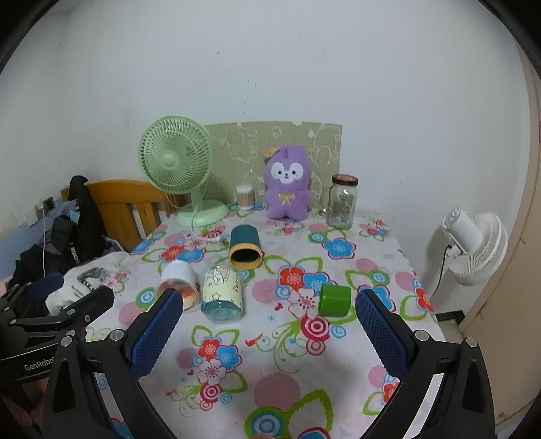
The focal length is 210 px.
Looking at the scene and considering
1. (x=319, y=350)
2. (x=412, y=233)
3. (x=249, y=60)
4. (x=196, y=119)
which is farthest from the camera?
(x=412, y=233)

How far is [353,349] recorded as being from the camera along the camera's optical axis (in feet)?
0.83

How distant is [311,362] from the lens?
0.24 metres

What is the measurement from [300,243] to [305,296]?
171 millimetres

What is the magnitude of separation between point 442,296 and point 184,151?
1.06 meters

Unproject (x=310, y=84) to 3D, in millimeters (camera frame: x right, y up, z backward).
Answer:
(126, 439, -504)

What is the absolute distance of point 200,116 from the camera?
59.4 cm

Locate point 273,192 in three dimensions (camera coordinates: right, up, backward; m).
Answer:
(0.013, 0.110, -0.597)

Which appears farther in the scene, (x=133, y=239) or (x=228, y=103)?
(x=133, y=239)

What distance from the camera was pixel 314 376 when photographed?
0.22 meters

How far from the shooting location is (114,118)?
0.61 m

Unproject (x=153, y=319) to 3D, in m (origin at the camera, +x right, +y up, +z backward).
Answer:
(-0.052, -0.040, -0.077)

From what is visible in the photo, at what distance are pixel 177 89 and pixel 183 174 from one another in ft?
1.19

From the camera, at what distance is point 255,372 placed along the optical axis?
0.23 metres

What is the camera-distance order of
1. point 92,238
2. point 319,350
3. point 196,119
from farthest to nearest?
point 92,238 → point 196,119 → point 319,350

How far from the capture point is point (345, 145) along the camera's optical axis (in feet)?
1.91

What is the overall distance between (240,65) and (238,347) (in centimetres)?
72.3

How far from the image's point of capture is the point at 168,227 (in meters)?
0.60

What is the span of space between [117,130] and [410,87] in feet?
3.70

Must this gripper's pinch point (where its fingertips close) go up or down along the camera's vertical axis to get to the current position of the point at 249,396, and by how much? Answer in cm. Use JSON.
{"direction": "down", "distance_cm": 17.2}

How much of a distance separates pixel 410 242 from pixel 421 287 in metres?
0.44

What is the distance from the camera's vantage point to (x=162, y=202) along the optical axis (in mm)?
732

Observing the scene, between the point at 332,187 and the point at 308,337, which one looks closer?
the point at 308,337

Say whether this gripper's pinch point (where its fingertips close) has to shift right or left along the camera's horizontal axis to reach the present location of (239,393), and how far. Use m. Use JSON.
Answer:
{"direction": "left", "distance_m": 0.039}

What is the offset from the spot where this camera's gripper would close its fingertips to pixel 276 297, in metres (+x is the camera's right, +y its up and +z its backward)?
(0.011, -0.081, -0.227)

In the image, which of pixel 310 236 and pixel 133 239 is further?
pixel 133 239

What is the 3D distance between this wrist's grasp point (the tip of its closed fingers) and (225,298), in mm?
173
